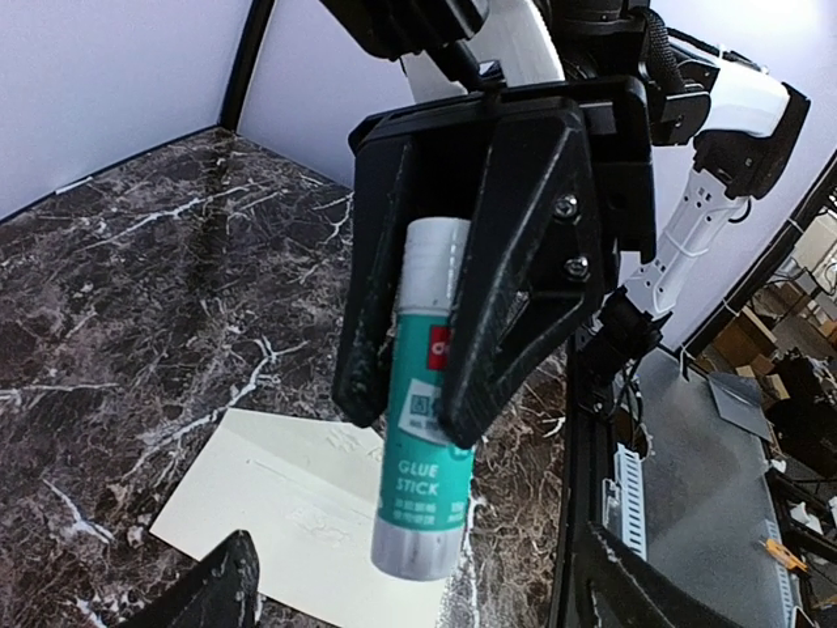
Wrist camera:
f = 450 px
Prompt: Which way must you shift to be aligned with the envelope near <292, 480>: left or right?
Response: Left.

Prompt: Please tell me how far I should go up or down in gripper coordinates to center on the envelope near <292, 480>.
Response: 167 mm down.

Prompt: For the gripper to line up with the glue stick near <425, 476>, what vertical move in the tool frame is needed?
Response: 14 mm up.

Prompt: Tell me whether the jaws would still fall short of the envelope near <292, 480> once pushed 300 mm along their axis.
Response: No.

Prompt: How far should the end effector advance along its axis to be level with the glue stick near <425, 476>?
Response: 12 mm.

